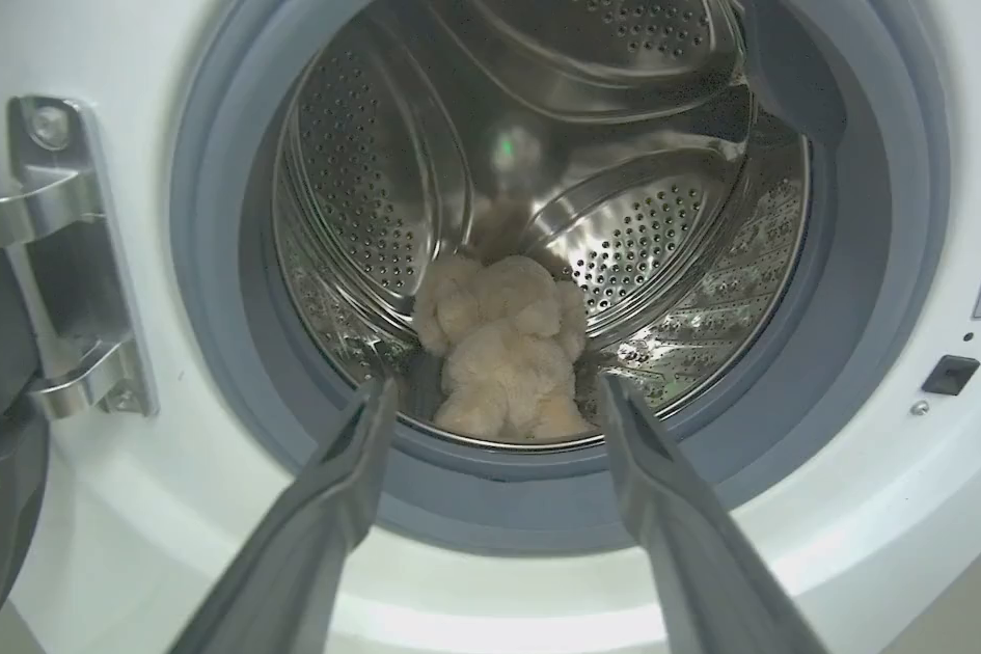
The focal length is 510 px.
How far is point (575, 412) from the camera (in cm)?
52.0
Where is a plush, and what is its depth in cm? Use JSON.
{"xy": [497, 318], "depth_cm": 52.1}
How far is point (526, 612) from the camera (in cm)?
34.8
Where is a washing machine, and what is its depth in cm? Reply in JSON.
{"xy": [843, 190], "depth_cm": 23.4}
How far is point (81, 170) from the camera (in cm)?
18.5
